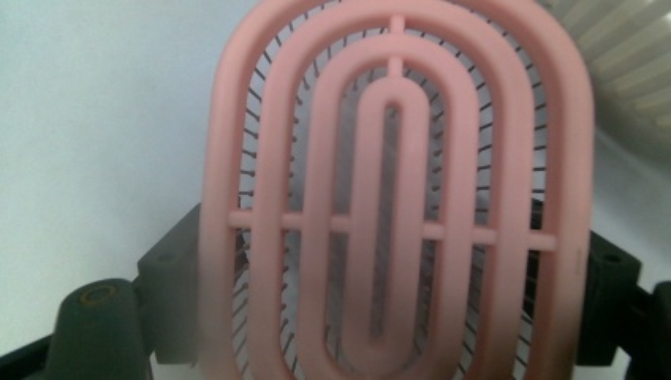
[INFO] true distance pixel 470,116 to pixel 220,113: 4.9 cm.
[INFO] true distance pixel 617,94 to pixel 192,182: 13.6 cm.
[INFO] true distance pixel 106,127 to pixel 109,65: 2.2 cm.
[INFO] pixel 617,94 vs pixel 470,116 nearer: Pixel 470,116.
[INFO] lens-to-pixel 192,182 distance: 11.5 cm.
[INFO] farther from camera (pixel 144,53 vs pixel 220,113): Pixel 144,53.
